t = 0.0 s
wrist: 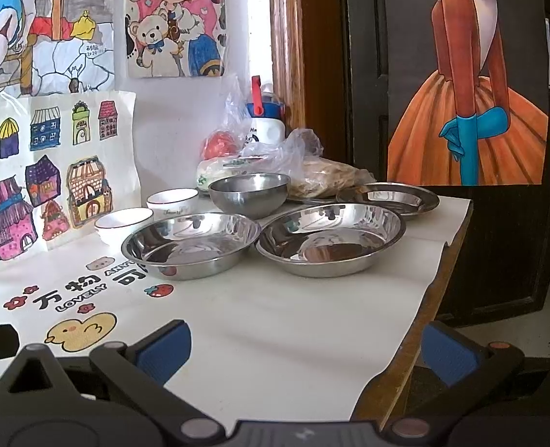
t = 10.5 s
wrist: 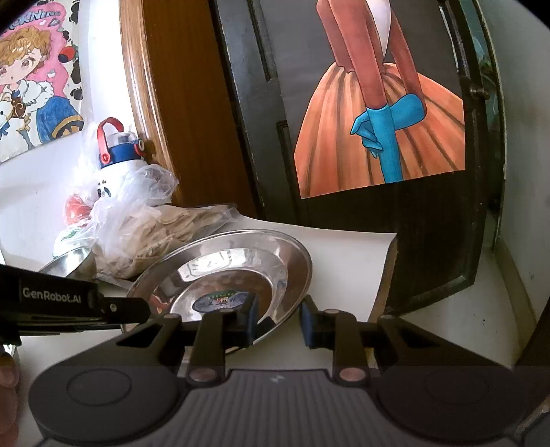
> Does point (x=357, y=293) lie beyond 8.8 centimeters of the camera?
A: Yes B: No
A: Yes
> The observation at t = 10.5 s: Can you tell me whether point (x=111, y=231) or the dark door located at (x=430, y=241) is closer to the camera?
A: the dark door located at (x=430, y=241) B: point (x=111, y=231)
B: point (x=111, y=231)
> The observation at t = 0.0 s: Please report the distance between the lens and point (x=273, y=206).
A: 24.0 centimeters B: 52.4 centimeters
B: 52.4 centimeters
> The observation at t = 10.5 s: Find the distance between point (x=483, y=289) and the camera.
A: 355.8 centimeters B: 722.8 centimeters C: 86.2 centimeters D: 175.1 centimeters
C: 86.2 centimeters
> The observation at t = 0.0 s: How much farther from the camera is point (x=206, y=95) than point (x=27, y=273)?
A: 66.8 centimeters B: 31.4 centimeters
B: 31.4 centimeters
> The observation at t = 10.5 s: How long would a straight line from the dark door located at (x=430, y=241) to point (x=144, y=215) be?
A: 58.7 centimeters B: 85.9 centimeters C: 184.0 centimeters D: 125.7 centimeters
B: 85.9 centimeters
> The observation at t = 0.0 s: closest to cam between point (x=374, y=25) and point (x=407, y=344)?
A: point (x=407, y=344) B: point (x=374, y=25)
A: point (x=407, y=344)
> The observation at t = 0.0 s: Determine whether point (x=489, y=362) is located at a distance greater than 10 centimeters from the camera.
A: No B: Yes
A: No
